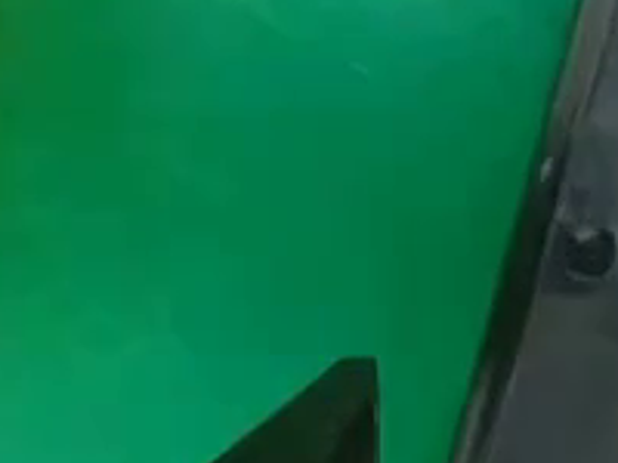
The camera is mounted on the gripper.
Operator: If I'm looking through this camera, how far away is point <180, 371>? Measure in centimetres.
Robot: roughly 18.1 cm
Operator: Along the viewing direction, how far away is point <32, 38>? Measure in centimetres.
Robot: roughly 17.0 cm
Operator: How distant is point <41, 155> from point <32, 38>? Measure in centimetres.
Robot: roughly 1.9 cm
Operator: How far is point <427, 461> located from point <421, 408>? Measure in centimetres.
Robot: roughly 1.0 cm
Operator: From the viewpoint of this shot, is point <427, 461> under 11 cm away?
Robot: nope
Operator: In this picture, how far from the camera is point <208, 75>? Measure in centimetres.
Robot: roughly 17.0 cm
